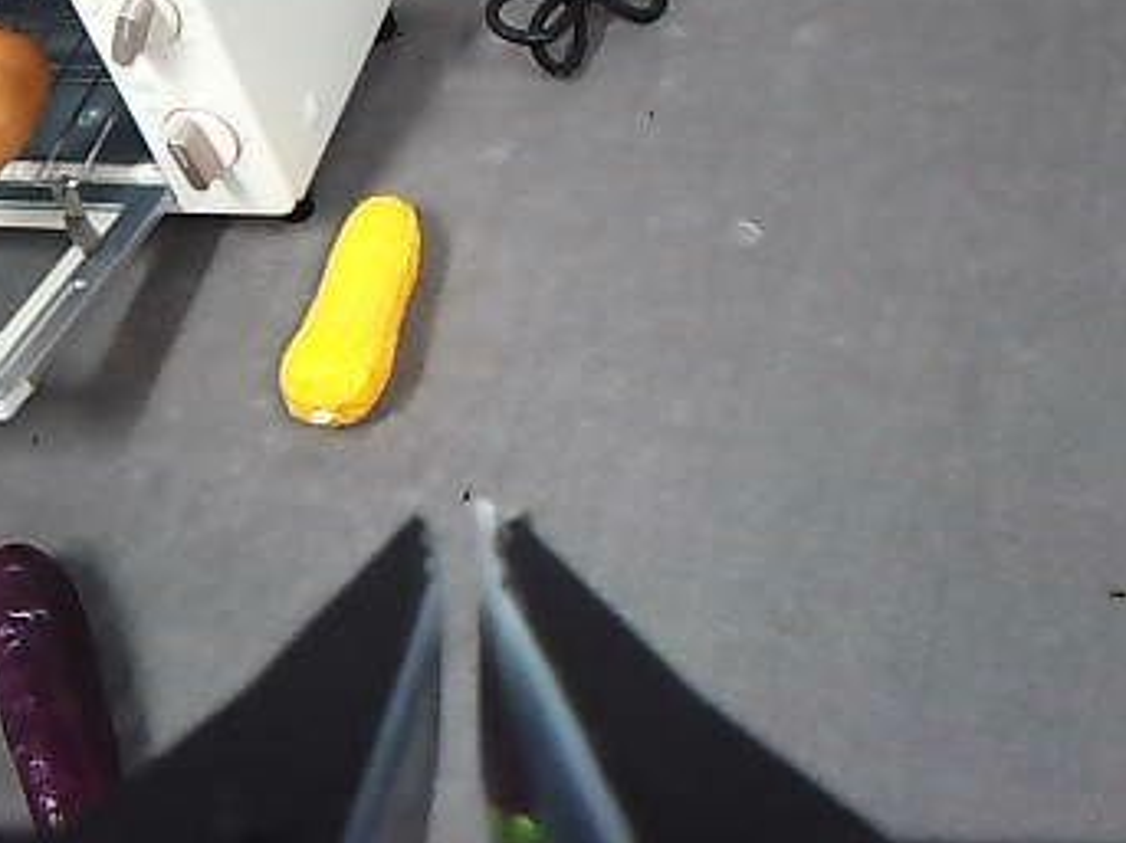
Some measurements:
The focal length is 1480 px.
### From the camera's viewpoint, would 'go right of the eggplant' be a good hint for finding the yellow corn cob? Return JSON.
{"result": "yes"}

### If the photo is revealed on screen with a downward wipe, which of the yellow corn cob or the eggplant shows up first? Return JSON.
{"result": "the yellow corn cob"}

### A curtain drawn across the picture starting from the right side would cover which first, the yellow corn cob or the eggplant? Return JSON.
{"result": "the yellow corn cob"}

